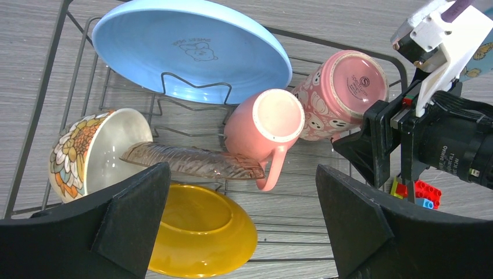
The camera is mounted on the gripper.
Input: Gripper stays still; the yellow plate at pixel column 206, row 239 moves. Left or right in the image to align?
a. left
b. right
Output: b.
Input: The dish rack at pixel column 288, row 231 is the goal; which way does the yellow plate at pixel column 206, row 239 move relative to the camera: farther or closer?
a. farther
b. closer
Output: a.
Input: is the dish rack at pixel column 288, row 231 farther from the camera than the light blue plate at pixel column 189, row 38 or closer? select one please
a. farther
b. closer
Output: a.
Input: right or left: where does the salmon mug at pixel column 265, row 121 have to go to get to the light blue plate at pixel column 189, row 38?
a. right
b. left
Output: b.
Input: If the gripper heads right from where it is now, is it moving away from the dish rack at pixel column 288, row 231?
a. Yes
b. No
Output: b.
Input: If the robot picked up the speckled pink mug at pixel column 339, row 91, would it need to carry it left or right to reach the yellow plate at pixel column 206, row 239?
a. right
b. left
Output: b.
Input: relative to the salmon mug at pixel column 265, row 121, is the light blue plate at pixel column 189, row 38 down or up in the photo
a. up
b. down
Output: a.
